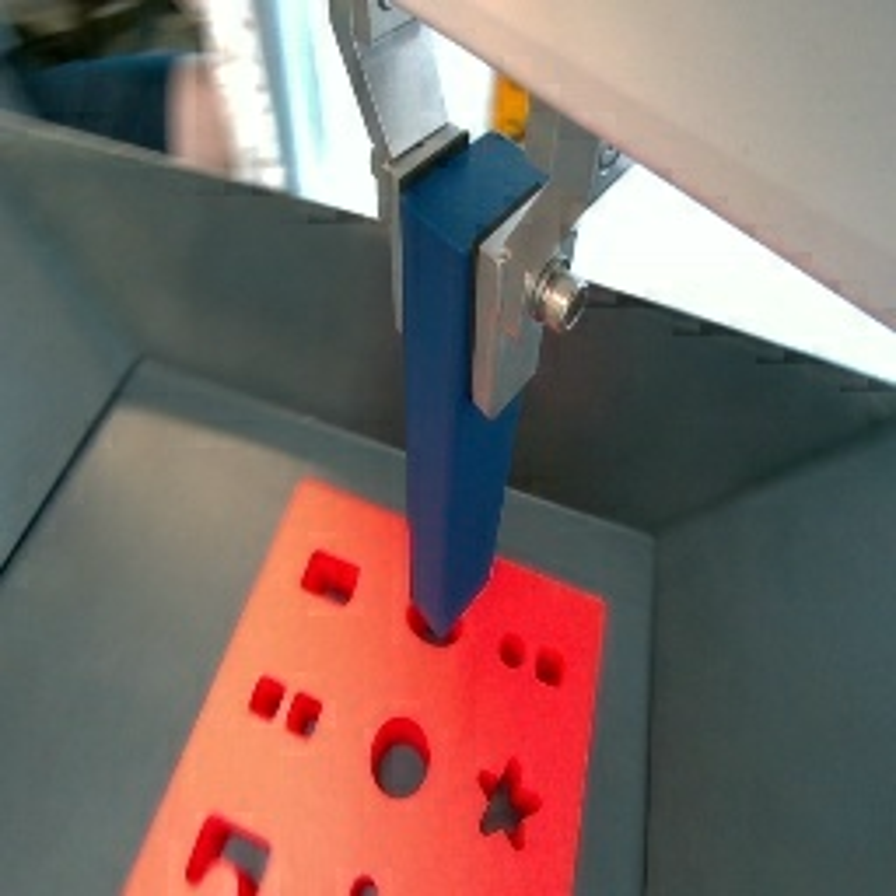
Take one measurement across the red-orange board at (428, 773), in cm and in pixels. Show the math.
Real size: about 22.6 cm
Opposite edges: (216, 685), (575, 834)
Size in pixels = sqrt((575 - 216)^2 + (834 - 685)^2) = 389 px
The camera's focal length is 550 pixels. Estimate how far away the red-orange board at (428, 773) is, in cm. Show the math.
Depth = focal length * real size / size in pixels = 550 * 22.6 / 389 = 32.0 cm
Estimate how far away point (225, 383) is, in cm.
49.9
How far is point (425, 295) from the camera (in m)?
0.132
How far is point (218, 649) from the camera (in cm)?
39.9
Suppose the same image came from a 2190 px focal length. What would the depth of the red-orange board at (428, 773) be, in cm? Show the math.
Depth = focal length * real size / size in pixels = 2190 * 22.6 / 389 = 127.2 cm
